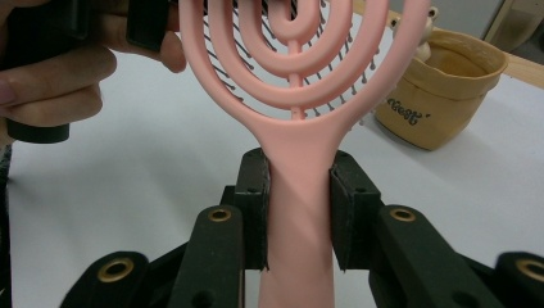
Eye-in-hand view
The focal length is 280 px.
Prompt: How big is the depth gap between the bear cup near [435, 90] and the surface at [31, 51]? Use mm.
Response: 70

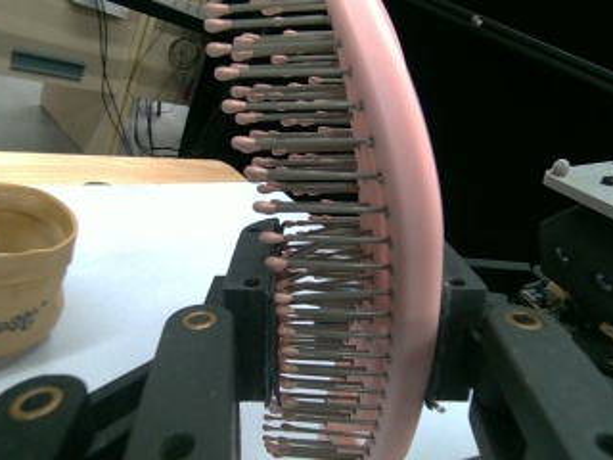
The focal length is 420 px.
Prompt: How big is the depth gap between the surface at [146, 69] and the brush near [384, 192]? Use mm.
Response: 1441

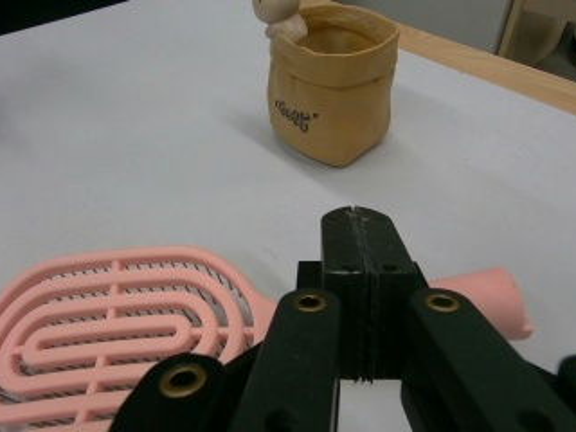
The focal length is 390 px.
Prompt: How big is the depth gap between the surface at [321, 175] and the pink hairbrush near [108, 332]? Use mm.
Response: 103

